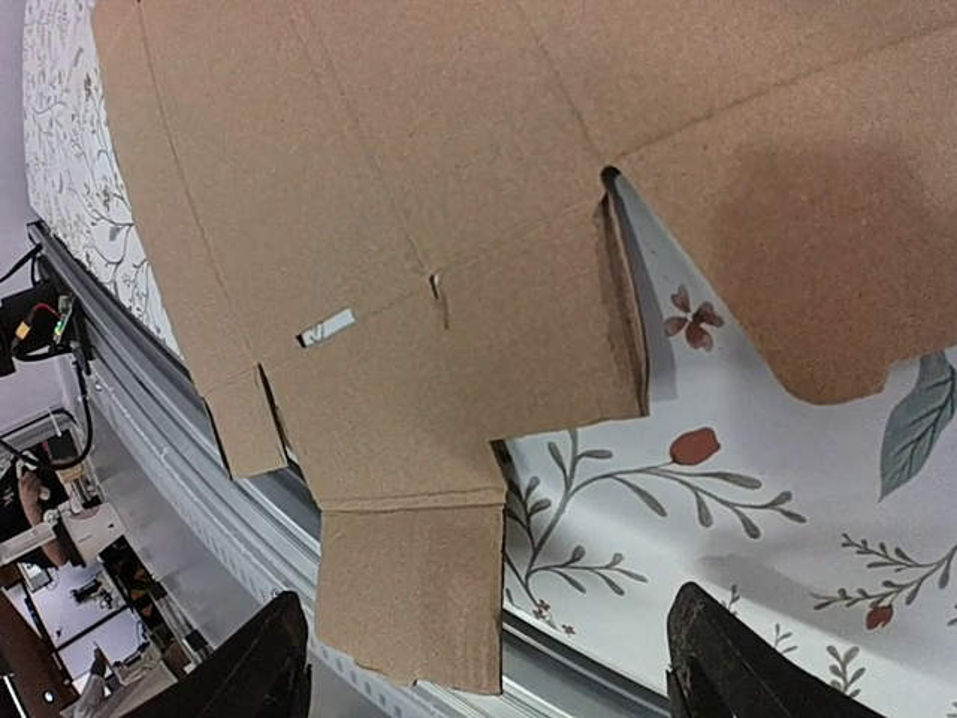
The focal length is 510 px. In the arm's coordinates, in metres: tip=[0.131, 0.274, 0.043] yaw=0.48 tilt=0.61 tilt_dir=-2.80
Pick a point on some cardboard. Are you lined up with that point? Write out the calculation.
Cardboard: pixel (391, 163)
Spot straight below the gripper: (563, 531)
Gap right in the picture ≈ -0.043 m
Gap up in the picture ≈ 0.086 m
Picture right, in the arm's axes = (cos(yaw), sin(yaw)) = (cos(0.48), sin(0.48)) = (0.887, 0.462)
Picture up, in the arm's axes = (-sin(yaw), cos(yaw)) = (-0.462, 0.887)
Move = gap right × picture right + gap up × picture up = -0.043 × (0.887, 0.462) + 0.086 × (-0.462, 0.887) = (-0.078, 0.056) m
New position = tip + move = (0.131, 0.274) + (-0.078, 0.056) = (0.053, 0.330) m
Distance to move = √((-0.078)² + 0.056²) = 0.096 m
Lined up (within 0.02 m)? 0.096 ≥ 0.02, so no
